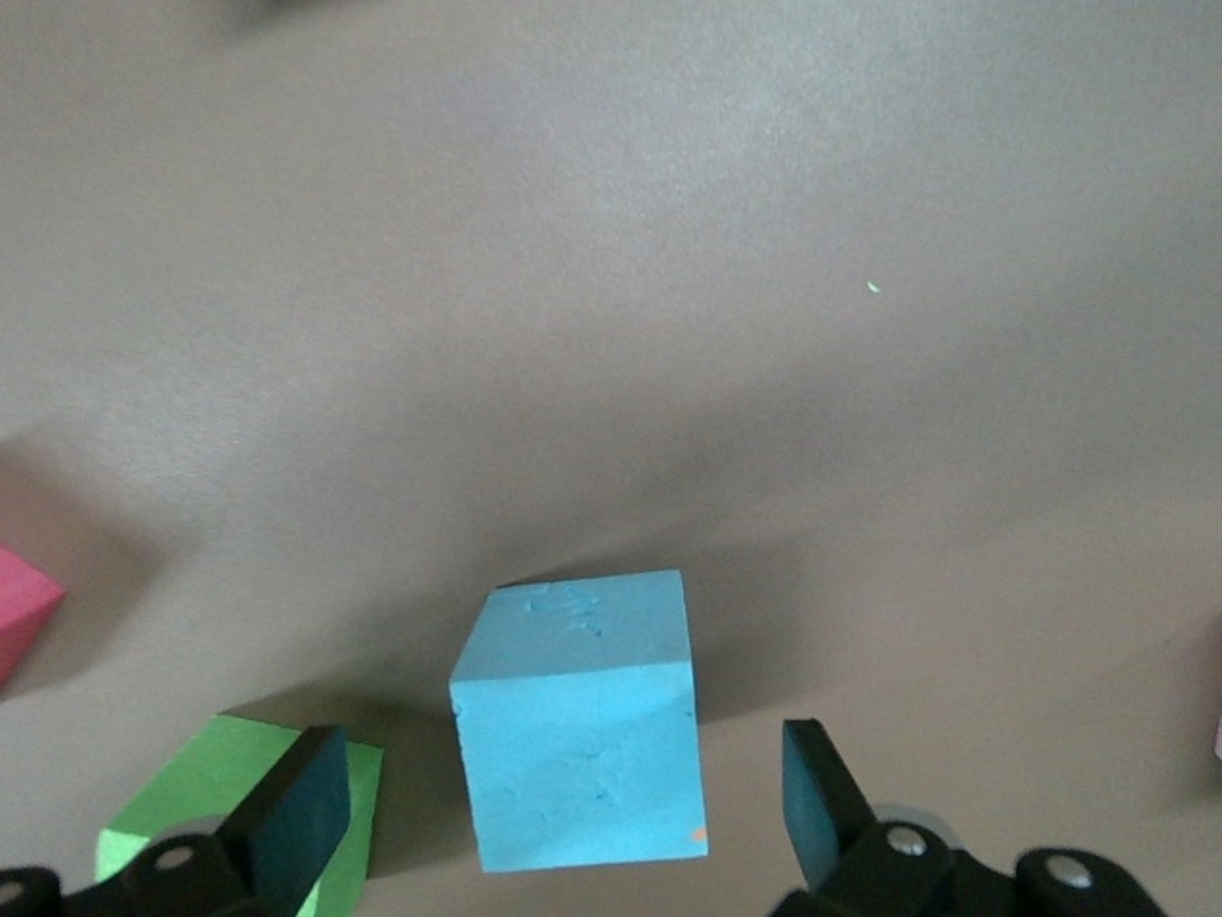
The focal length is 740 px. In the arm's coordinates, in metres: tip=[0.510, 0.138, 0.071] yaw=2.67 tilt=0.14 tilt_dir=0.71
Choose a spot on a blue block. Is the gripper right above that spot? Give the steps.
Blue block: pixel (569, 686)
Where the gripper would land: (575, 681)
Error right in the picture ≈ -0.002 m
Error up in the picture ≈ -0.001 m
Picture right, in the arm's axes = (cos(yaw), sin(yaw)) = (cos(2.67), sin(2.67)) = (-0.891, 0.454)
Picture up, in the arm's axes = (-sin(yaw), cos(yaw)) = (-0.454, -0.891)
Move = error right · picture right + error up · picture up = -0.002 · (-0.891, 0.454) + (-0.001) · (-0.454, -0.891) = (0.002, 0.000) m
Target = tip + move = (0.510, 0.138) + (0.002, 0.000) = (0.512, 0.138) m
Length of the move = √(0.002² + 0.000²) = 0.002 m
Lined up (within 0.02 m)? 0.002 < 0.02, so yes
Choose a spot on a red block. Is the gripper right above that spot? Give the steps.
Red block: pixel (31, 593)
Where the gripper would land: (575, 681)
Error right in the picture ≈ -0.181 m
Error up in the picture ≈ 0.002 m
Picture right, in the arm's axes = (cos(yaw), sin(yaw)) = (cos(2.67), sin(2.67)) = (-0.891, 0.454)
Picture up, in the arm's axes = (-sin(yaw), cos(yaw)) = (-0.454, -0.891)
Move = error right · picture right + error up · picture up = -0.181 · (-0.891, 0.454) + 0.002 · (-0.454, -0.891) = (0.160, -0.084) m
Target = tip + move = (0.510, 0.138) + (0.160, -0.084) = (0.670, 0.054) m
Length of the move = √(0.160² + (-0.084)²) = 0.181 m
Lined up (within 0.02 m)? 0.181 ≥ 0.02, so no
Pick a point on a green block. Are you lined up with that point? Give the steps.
Green block: pixel (231, 753)
Where the gripper would land: (575, 681)
Error right in the picture ≈ -0.117 m
Error up in the picture ≈ -0.050 m
Picture right, in the arm's axes = (cos(yaw), sin(yaw)) = (cos(2.67), sin(2.67)) = (-0.891, 0.454)
Picture up, in the arm's axes = (-sin(yaw), cos(yaw)) = (-0.454, -0.891)
Move = error right · picture right + error up · picture up = -0.117 · (-0.891, 0.454) + (-0.050) · (-0.454, -0.891) = (0.127, -0.009) m
Target = tip + move = (0.510, 0.138) + (0.127, -0.009) = (0.637, 0.129) m
Length of the move = √(0.127² + (-0.009)²) = 0.127 m
Lined up (within 0.02 m)? 0.127 ≥ 0.02, so no
